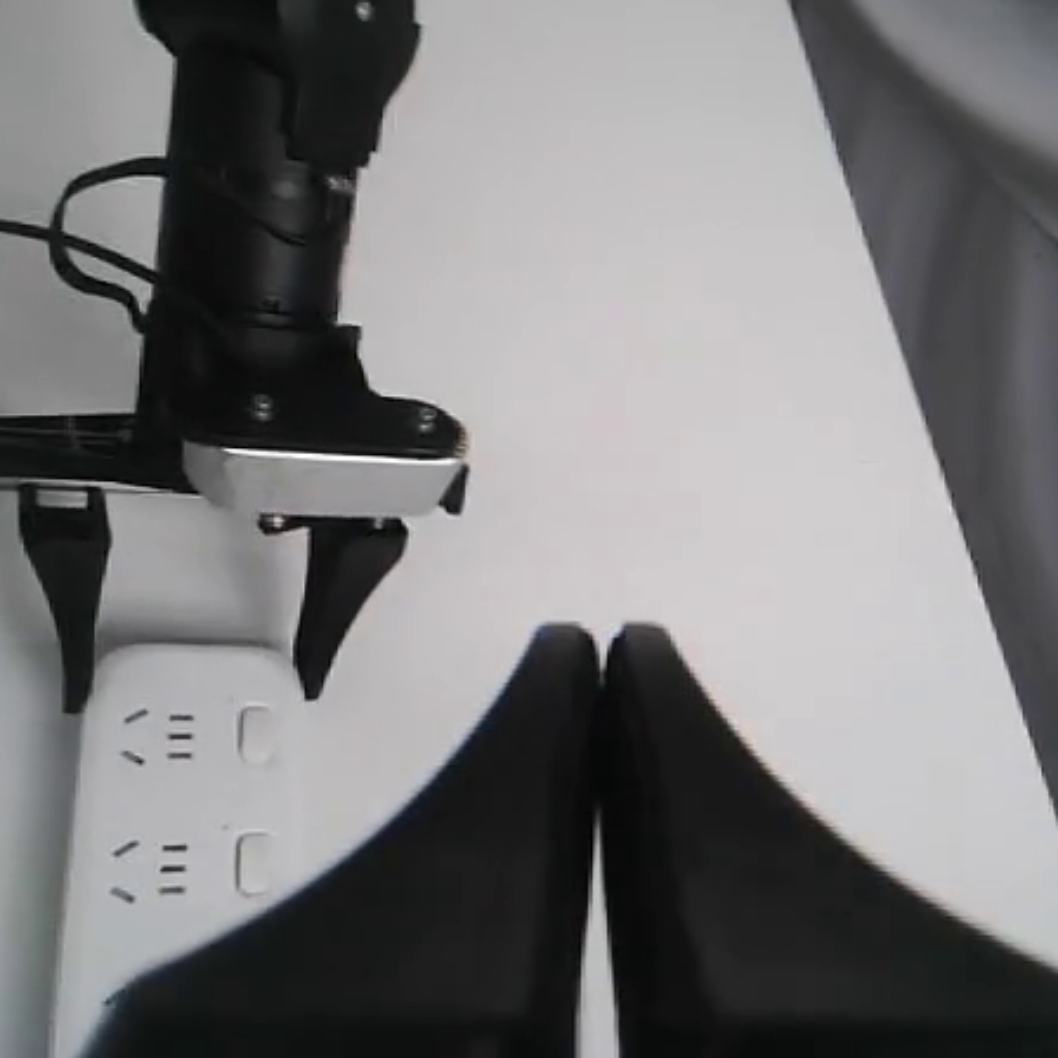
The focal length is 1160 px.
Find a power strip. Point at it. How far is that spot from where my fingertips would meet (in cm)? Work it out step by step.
Where the fingertips would meet: at (601, 769), depth ≈ 12.0 cm
Power strip: at (187, 804), depth ≈ 38.3 cm
Ahead = object depth − fingertip depth = 38.3 − 12.0 = 26.3 cm
Right of the fingertips ≈ -13.2 cm
Down from the fingertips ≈ 8.4 cm
Distance = √(ahead² + right² + down²) = √(26.3² + (-13.2)² + 8.4²) = 30.6 cm
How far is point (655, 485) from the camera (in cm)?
56.6
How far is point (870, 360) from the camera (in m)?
0.68
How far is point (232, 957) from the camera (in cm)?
5.9
